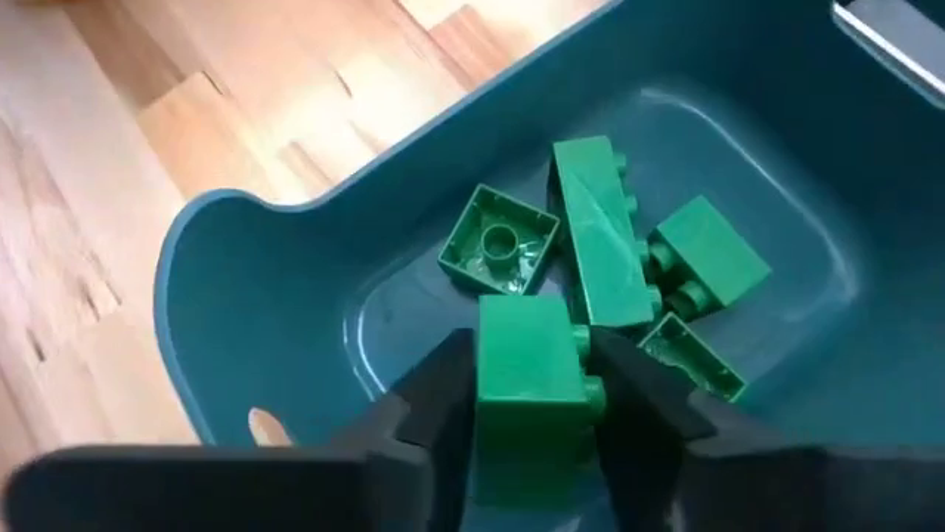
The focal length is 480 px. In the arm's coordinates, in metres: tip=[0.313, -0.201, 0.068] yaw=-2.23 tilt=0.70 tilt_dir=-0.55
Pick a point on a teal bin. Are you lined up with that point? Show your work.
Teal bin: at (251, 296)
Where the gripper would land, going straight down: (524, 349)
Error right in the picture ≈ -0.074 m
Error up in the picture ≈ 0.017 m
Picture right, in the arm's axes = (cos(yaw), sin(yaw)) = (cos(-2.23), sin(-2.23)) = (-0.612, -0.790)
Picture up, in the arm's axes = (-sin(yaw), cos(yaw)) = (0.790, -0.612)
Move = error right × picture right + error up × picture up = -0.074 × (-0.612, -0.790) + 0.017 × (0.790, -0.612) = (0.059, 0.048) m
Goal = tip + move = (0.313, -0.201) + (0.059, 0.048) = (0.372, -0.153) m
Length of the move = √(0.059² + 0.048²) = 0.076 m
Lined up (within 0.02 m)? 0.076 ≥ 0.02, so no
